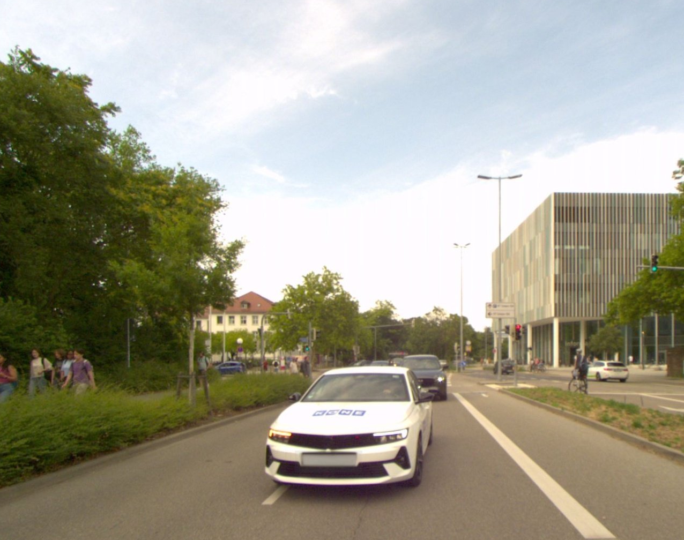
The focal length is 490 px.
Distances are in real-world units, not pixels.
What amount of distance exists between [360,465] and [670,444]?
5917 mm

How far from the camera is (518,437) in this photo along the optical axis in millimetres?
8859

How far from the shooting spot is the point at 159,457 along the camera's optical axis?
8537 mm

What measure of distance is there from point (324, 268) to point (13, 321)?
158 ft

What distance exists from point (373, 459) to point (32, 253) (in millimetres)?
14164

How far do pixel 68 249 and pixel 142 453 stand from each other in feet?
40.0

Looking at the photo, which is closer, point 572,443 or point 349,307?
point 572,443

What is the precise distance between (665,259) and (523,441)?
25522 mm

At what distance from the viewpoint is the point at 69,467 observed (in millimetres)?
7280

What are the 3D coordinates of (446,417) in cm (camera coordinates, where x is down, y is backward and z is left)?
(399, -1260, -290)

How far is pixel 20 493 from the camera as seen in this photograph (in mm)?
6035

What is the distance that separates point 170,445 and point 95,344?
12.2 meters

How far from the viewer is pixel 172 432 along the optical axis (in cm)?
978

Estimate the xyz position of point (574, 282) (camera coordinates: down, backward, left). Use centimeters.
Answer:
(199, -7480, -3740)

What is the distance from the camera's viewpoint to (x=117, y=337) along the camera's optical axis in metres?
20.9

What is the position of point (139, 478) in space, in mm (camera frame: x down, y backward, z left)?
(3023, -6985, 2881)

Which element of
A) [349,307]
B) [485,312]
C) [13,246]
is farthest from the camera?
[349,307]

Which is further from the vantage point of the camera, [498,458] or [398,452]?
[498,458]

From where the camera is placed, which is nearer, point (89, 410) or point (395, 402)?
point (395, 402)

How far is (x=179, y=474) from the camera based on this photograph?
7.15 metres

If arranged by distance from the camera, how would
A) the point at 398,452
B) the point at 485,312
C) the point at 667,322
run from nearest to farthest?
the point at 398,452
the point at 485,312
the point at 667,322

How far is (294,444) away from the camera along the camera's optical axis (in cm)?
510

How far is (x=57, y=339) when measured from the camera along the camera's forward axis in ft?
55.8
